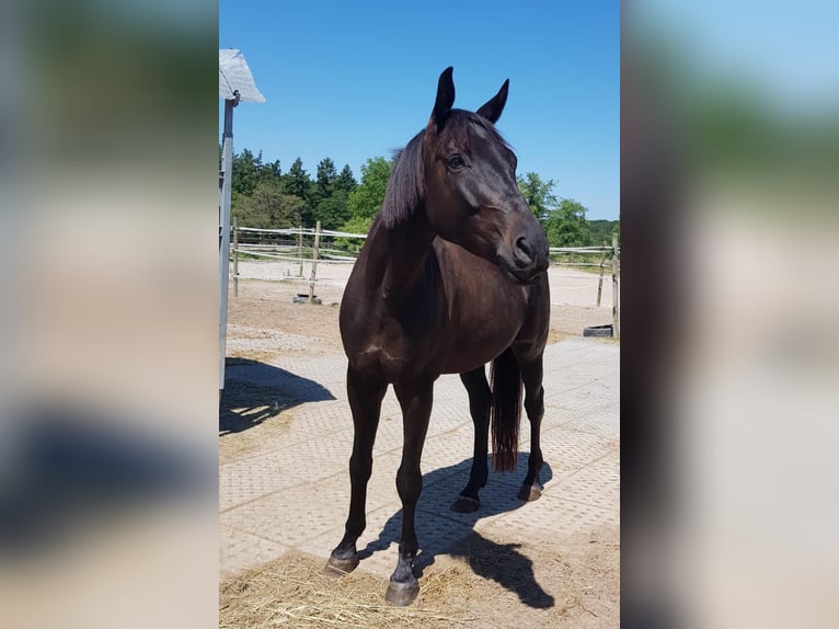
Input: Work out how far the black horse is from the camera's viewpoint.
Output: 3.22 meters
